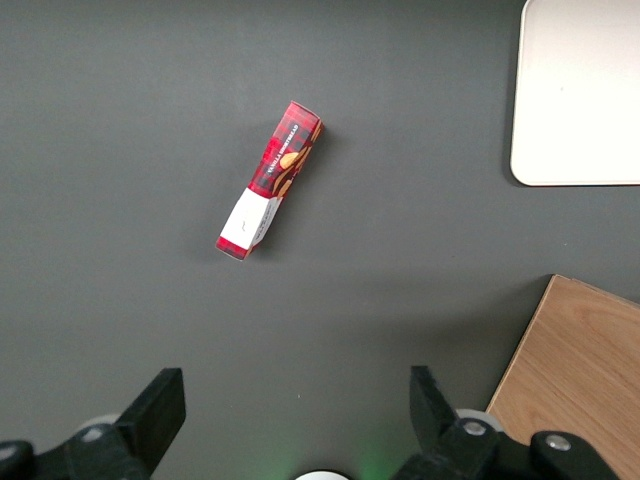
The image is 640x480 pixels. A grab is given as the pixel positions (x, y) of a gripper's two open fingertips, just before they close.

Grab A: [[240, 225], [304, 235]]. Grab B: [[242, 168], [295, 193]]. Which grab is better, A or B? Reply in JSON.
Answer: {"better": "B", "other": "finger_hits_object"}

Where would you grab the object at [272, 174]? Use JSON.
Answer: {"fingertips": [[253, 159], [285, 202]]}

